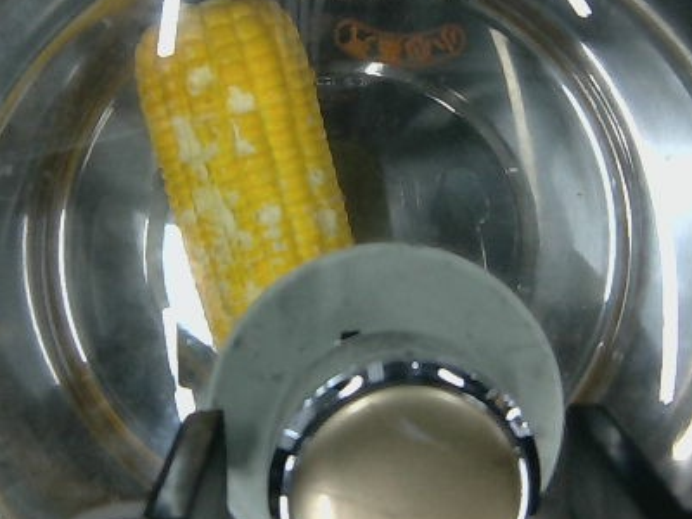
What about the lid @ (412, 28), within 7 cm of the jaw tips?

No.

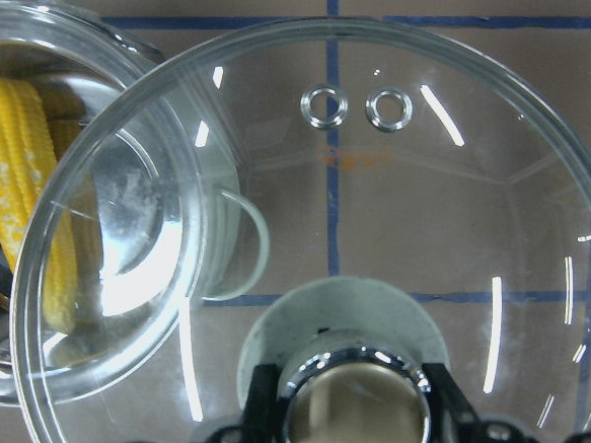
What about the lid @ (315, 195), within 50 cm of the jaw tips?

Yes.

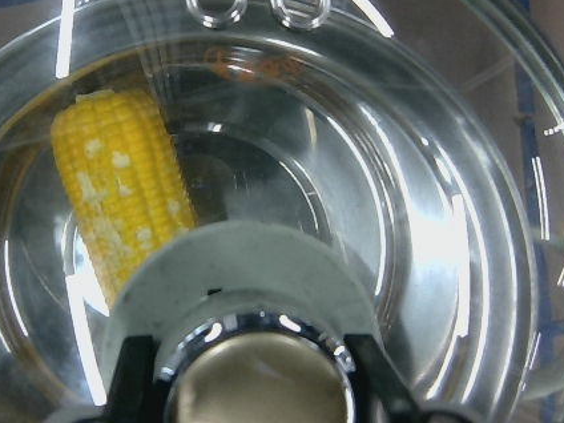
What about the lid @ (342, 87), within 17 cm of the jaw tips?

Yes.

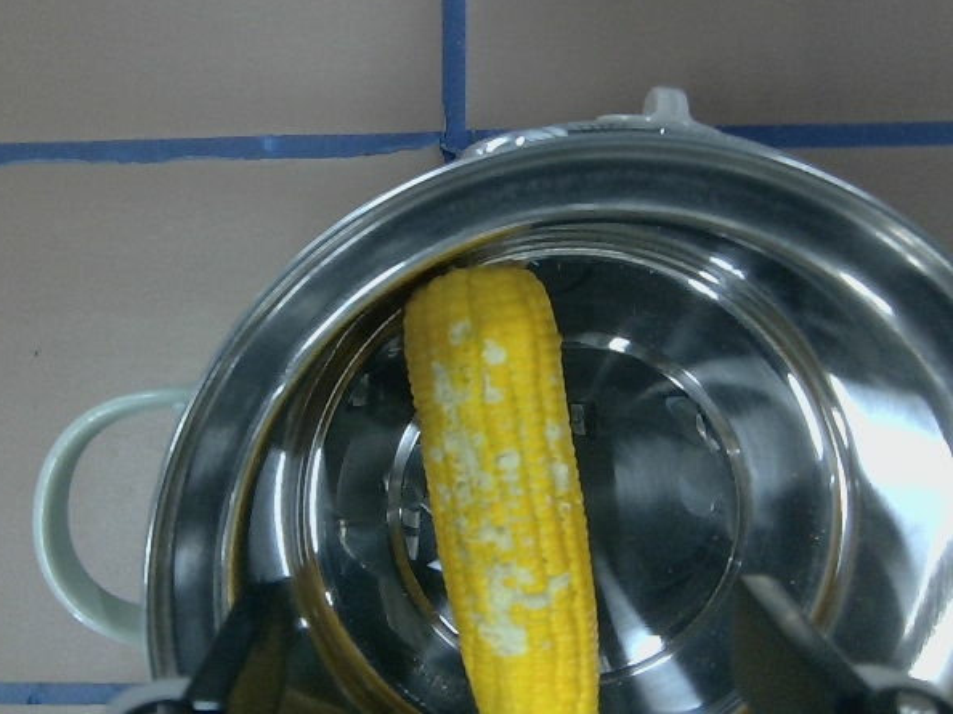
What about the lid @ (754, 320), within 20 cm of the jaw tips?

Yes.

